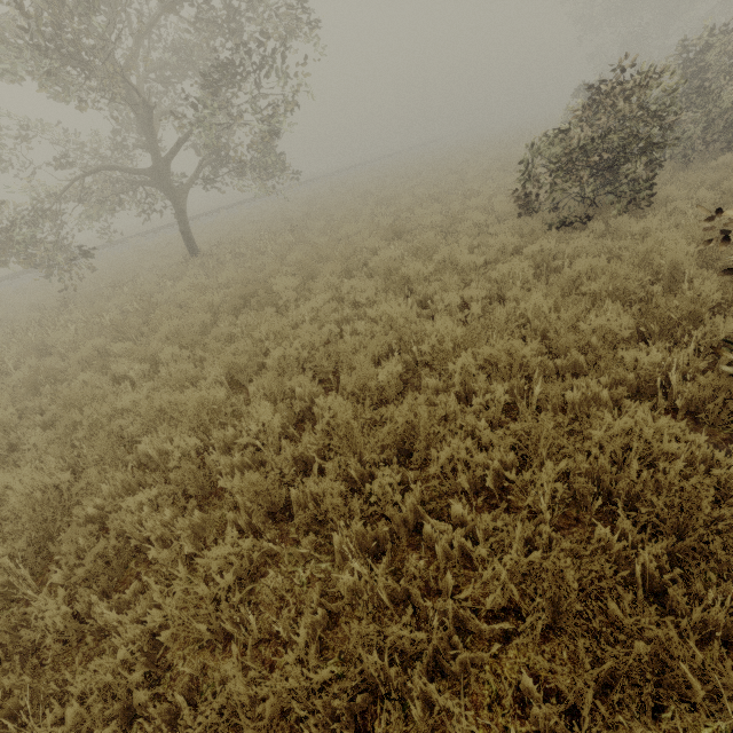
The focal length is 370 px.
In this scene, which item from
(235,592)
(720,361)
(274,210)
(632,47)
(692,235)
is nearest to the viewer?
(235,592)

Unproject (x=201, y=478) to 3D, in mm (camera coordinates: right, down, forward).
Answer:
(-1831, 1235, 4055)

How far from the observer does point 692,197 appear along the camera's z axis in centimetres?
828

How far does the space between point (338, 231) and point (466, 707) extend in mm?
13491

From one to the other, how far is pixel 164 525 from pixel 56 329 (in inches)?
368

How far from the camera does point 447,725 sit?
81.2 inches

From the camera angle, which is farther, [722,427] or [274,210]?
[274,210]

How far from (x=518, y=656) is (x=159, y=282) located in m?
12.8

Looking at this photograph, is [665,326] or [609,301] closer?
[665,326]

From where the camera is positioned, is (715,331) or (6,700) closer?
(6,700)

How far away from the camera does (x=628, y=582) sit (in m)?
2.52

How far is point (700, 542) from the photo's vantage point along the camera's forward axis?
8.28 feet

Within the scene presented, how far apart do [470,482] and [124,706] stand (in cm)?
299

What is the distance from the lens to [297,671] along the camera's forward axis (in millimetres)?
2275

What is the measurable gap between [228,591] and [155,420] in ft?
10.2

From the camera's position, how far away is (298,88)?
11.3 metres

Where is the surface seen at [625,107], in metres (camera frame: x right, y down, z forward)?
(4.76, -4.76, 6.72)

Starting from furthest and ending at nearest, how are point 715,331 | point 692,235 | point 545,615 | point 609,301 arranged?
point 692,235 > point 609,301 > point 715,331 > point 545,615

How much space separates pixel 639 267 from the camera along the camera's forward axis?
585 cm

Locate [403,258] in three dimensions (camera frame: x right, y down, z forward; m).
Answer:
(0.93, -2.72, 9.20)

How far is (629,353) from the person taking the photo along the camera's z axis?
4027 mm

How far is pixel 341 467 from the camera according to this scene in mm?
3713
